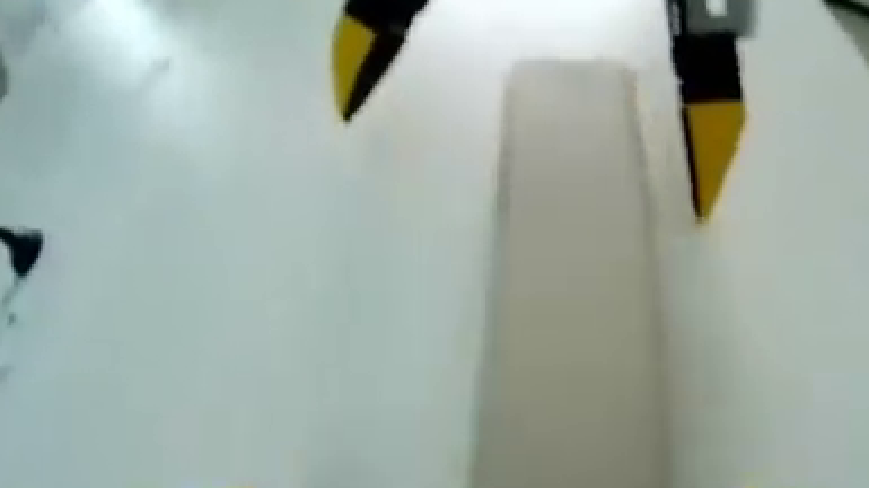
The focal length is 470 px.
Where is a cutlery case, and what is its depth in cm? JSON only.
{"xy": [560, 394], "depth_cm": 15.3}
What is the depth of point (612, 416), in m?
0.148
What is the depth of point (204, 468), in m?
0.149
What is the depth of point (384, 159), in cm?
21.1
